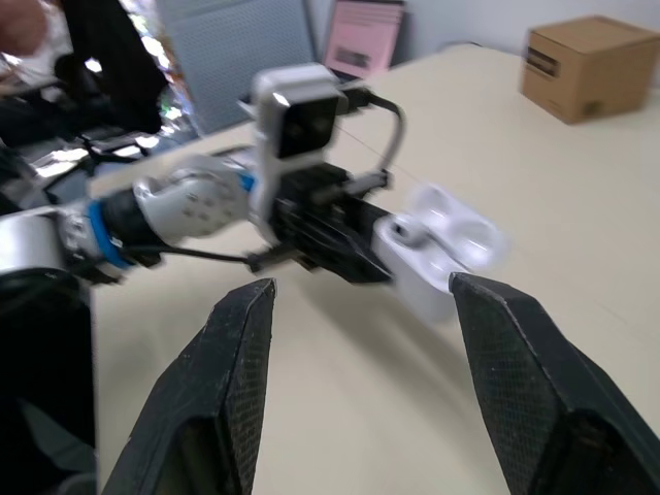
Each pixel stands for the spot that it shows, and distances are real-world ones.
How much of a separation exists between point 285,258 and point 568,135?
485 millimetres

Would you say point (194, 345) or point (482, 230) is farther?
point (482, 230)

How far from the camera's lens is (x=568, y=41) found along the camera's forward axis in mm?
526

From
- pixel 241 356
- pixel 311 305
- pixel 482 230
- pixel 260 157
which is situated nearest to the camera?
pixel 241 356

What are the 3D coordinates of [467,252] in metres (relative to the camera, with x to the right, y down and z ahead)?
(0.060, 0.001, 0.175)

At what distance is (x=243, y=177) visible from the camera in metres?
0.310

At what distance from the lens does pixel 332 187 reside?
251 mm

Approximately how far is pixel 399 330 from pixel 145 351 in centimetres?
21.8

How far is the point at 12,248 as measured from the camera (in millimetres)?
277

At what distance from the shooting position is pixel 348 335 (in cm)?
33.8

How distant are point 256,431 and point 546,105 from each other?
2.153ft

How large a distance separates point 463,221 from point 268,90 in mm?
128

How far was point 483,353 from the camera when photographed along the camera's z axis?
8.4cm

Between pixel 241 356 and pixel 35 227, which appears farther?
pixel 35 227

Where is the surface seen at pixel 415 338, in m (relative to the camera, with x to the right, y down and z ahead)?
(0.069, 0.073, 0.328)

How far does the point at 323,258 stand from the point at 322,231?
0.017 m

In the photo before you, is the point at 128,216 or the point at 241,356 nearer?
the point at 241,356

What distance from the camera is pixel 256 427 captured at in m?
0.076

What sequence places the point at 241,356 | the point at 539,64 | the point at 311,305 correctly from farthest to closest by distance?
the point at 539,64 → the point at 311,305 → the point at 241,356

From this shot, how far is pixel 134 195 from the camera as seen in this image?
0.305 m

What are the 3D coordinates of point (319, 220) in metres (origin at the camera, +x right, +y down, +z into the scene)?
(-0.007, -0.017, 0.241)

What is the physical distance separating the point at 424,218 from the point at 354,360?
0.170 m

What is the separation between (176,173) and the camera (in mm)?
306
